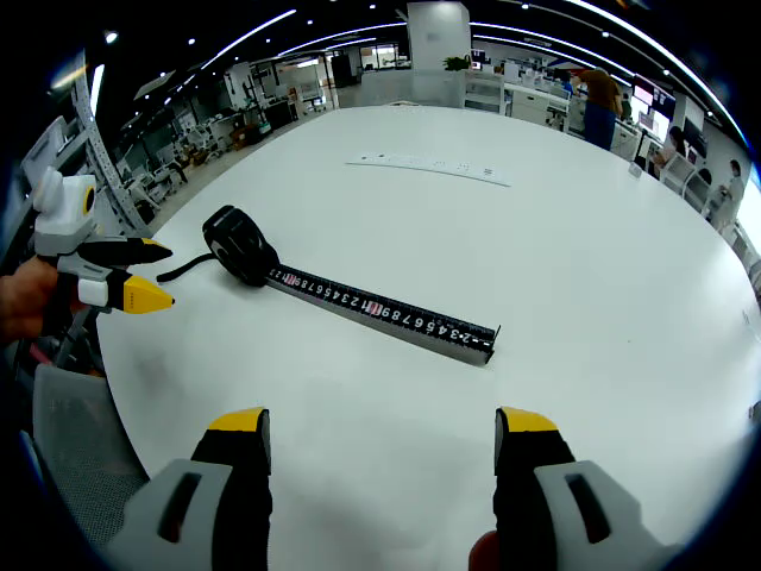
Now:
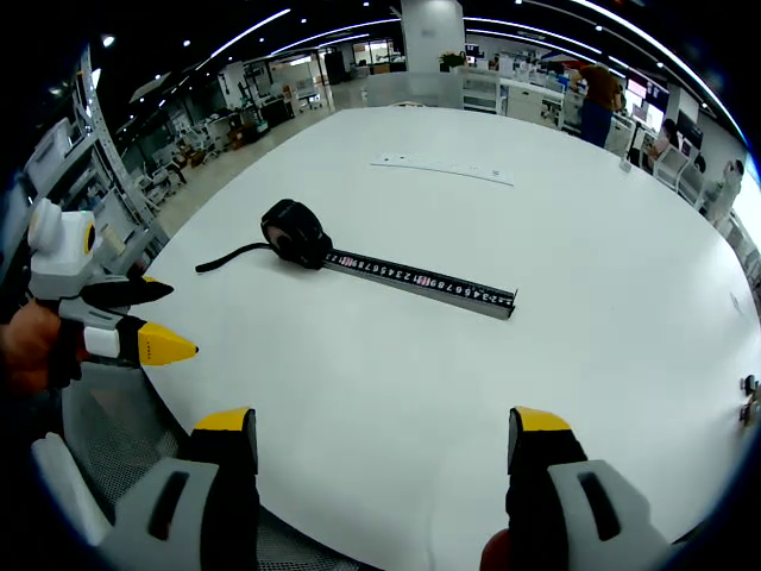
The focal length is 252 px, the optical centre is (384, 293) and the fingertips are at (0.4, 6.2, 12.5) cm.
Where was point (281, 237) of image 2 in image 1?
[219, 249]
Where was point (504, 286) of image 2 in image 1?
[482, 320]
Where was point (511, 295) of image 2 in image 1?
[492, 334]
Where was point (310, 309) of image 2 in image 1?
[253, 331]
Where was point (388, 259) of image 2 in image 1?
[334, 279]
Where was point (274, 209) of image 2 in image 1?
[213, 217]
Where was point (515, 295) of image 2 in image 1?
[496, 334]
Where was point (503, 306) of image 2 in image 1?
[479, 349]
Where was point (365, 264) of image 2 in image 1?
[309, 284]
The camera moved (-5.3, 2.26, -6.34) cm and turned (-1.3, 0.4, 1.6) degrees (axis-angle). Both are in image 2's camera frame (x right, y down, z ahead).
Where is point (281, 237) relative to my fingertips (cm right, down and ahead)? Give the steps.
Same point in image 1: (219, 249)
Lens distortion: too large to triangulate
Estimated depth ≈ 29.5 cm
Right of the camera ≈ -13.1 cm
Down from the camera ≈ -7.1 cm
Offset = (right, down, depth) − fingertips = (-13.1, -7.1, 29.5) − (0.4, 6.2, 12.5) = (-13.5, -13.3, 17.0) cm
Would the fingertips close on that exact spot? no
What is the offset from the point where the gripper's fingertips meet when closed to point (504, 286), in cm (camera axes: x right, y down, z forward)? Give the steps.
Same point in image 1: (482, 320)
Lens distortion: too large to triangulate
Estimated depth ≈ 27.5 cm
Right of the camera ≈ 14.2 cm
Down from the camera ≈ -0.9 cm
Offset = (right, down, depth) − fingertips = (14.2, -0.9, 27.5) − (0.4, 6.2, 12.5) = (13.8, -7.1, 15.0) cm
Would the fingertips close on that exact spot? no
